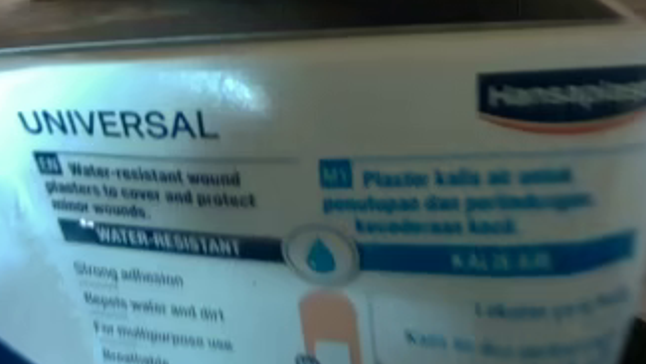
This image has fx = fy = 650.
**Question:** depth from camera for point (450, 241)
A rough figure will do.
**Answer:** ~65 mm

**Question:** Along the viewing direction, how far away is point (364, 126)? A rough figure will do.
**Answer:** ~60 mm

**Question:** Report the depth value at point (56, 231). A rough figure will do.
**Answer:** ~72 mm

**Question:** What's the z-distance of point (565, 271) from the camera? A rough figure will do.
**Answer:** ~66 mm

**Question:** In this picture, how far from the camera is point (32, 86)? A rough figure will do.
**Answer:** ~62 mm

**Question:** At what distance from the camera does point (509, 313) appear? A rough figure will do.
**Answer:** ~69 mm

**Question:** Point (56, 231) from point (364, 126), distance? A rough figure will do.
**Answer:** ~37 mm

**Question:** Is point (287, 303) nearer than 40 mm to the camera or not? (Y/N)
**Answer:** N

